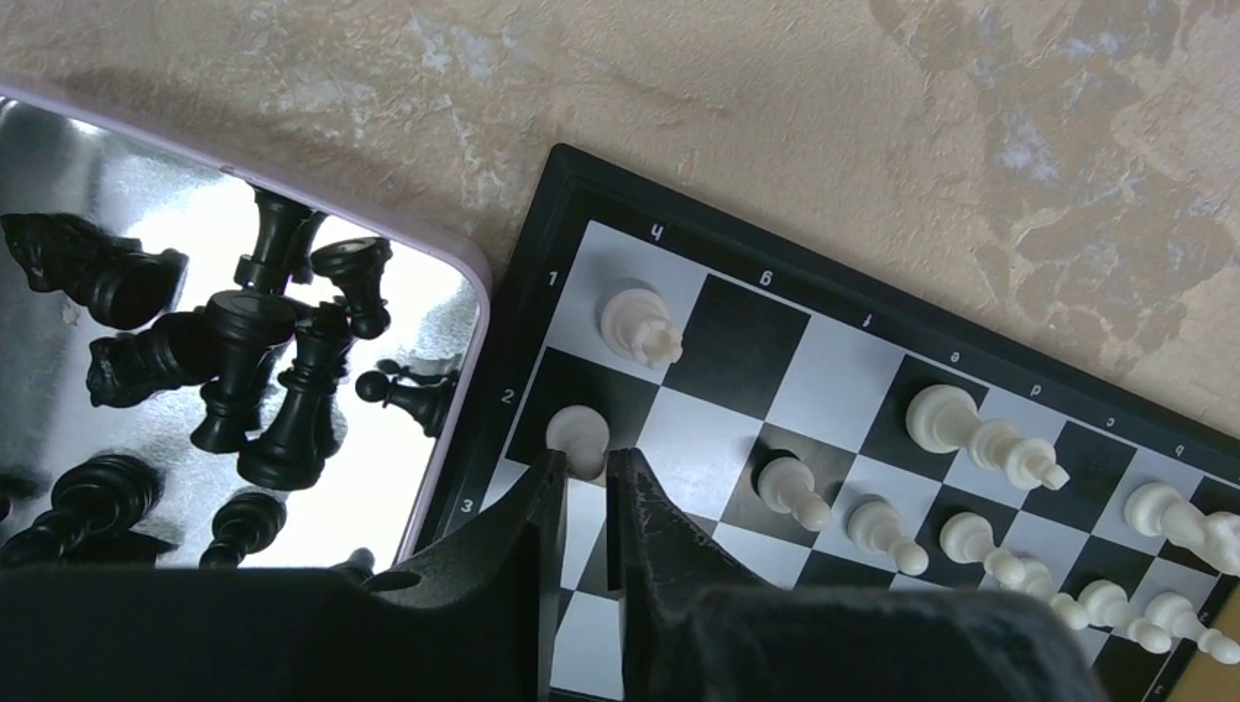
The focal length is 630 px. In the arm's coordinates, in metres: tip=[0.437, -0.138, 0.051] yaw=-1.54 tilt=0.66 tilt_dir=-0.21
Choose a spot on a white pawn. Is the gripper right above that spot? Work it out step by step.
White pawn: pixel (576, 432)
Spot straight below the gripper: (590, 447)
Offset right in the image: about -0.004 m
Offset up in the image: about 0.004 m
Image right, in the arm's axes = (cos(yaw), sin(yaw)) = (cos(-1.54), sin(-1.54)) = (0.031, -1.000)
Image up, in the arm's axes = (-sin(yaw), cos(yaw)) = (1.000, 0.031)
Move = offset right * image right + offset up * image up = -0.004 * (0.031, -1.000) + 0.004 * (1.000, 0.031) = (0.004, 0.004) m
Target = tip + move = (0.437, -0.138) + (0.004, 0.004) = (0.441, -0.134) m
Distance to move = sqrt(0.004^2 + 0.004^2) = 0.006 m
Lined up (within 0.02 m)? 0.006 < 0.02, so yes
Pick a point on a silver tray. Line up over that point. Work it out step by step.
Silver tray: pixel (417, 300)
Spot straight below the gripper: (590, 447)
Offset right in the image: about -0.043 m
Offset up in the image: about 0.036 m
Image right, in the arm's axes = (cos(yaw), sin(yaw)) = (cos(-1.54), sin(-1.54)) = (0.031, -1.000)
Image up, in the arm's axes = (-sin(yaw), cos(yaw)) = (1.000, 0.031)
Move = offset right * image right + offset up * image up = -0.043 * (0.031, -1.000) + 0.036 * (1.000, 0.031) = (0.035, 0.044) m
Target = tip + move = (0.437, -0.138) + (0.035, 0.044) = (0.472, -0.094) m
Distance to move = sqrt(0.035^2 + 0.044^2) = 0.056 m
Lined up before moving (within 0.02 m)? 0.056 >= 0.02, so no
